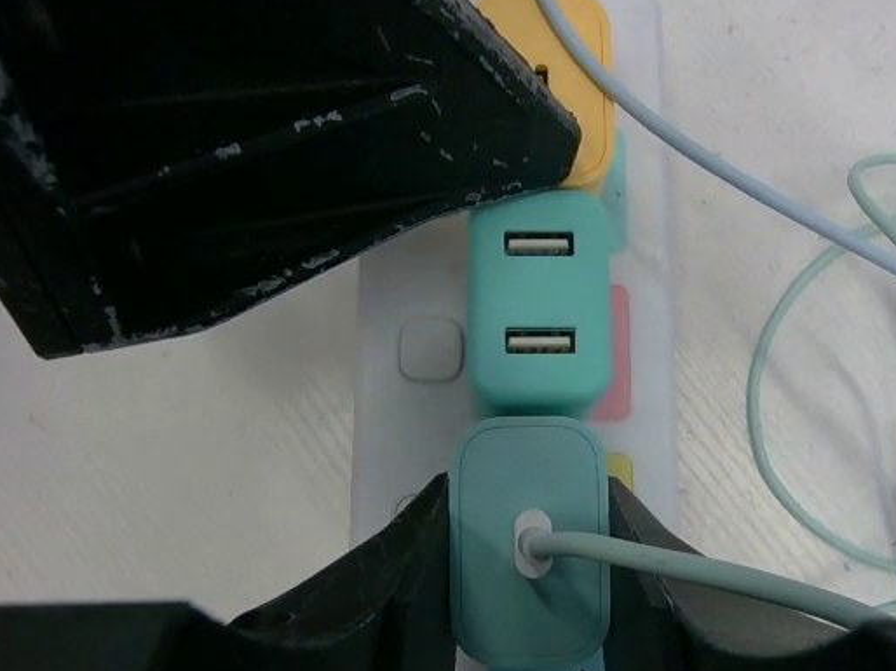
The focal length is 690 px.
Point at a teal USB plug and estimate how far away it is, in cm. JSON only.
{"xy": [541, 302], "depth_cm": 12.5}
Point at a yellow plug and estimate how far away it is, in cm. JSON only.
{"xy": [513, 11], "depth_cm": 13.4}
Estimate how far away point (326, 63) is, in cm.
8.6
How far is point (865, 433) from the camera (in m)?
0.221
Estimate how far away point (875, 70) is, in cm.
22.7
